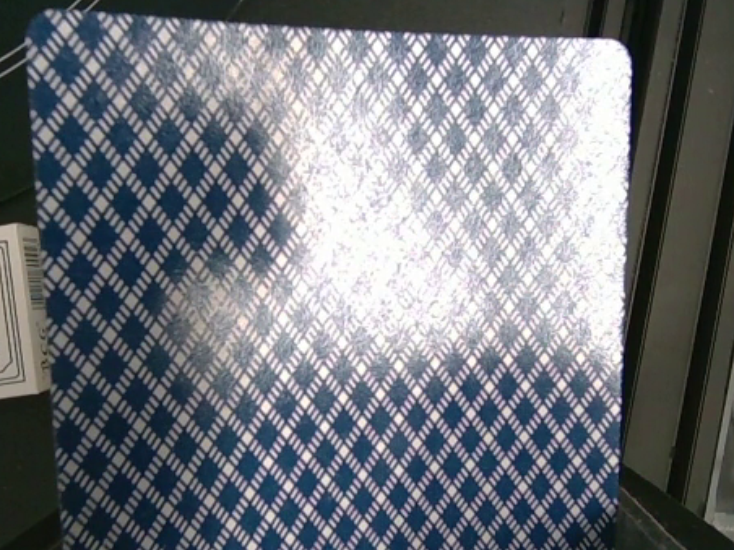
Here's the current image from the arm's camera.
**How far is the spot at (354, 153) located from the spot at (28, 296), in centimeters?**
21.4cm or so.

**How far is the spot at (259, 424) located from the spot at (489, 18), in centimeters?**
24.2cm or so.

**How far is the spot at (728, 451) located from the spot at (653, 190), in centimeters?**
11.3cm or so.

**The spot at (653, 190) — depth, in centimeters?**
26.9cm or so.

